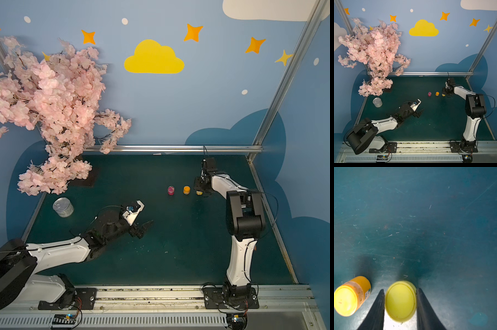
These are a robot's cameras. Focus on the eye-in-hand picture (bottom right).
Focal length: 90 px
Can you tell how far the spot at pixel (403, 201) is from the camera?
12.7 cm
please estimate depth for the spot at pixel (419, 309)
8.4 cm
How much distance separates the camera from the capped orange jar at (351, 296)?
9.5 cm
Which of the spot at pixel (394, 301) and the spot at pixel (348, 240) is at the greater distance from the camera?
the spot at pixel (348, 240)
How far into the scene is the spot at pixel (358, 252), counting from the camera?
12.8 cm
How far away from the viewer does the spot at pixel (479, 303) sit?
13.2 cm
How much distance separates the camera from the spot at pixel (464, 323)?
13.2 cm
